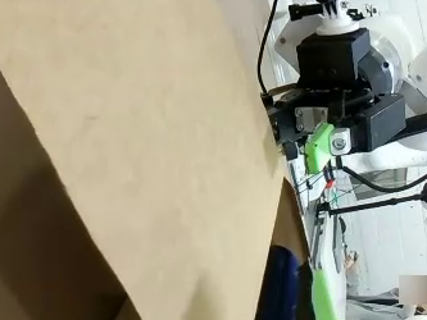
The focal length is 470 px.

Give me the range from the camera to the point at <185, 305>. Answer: 14.8 cm.
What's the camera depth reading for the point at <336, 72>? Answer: 37.7 cm.
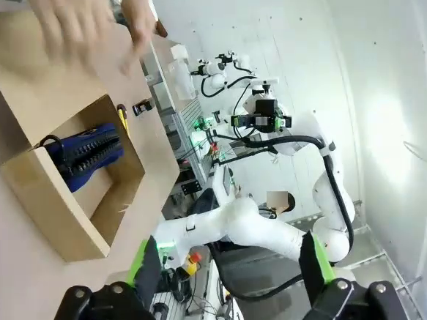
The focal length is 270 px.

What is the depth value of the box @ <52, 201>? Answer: 29.0 cm.
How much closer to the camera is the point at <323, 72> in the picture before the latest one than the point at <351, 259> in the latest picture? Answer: 251.8 cm.
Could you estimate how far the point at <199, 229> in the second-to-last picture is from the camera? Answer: 17.7 cm.
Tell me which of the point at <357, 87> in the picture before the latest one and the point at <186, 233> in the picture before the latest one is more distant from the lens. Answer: The point at <357, 87> in the picture before the latest one.
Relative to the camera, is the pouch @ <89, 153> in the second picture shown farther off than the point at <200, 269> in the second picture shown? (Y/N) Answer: N.
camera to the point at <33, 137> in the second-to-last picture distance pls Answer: 21.9 cm.
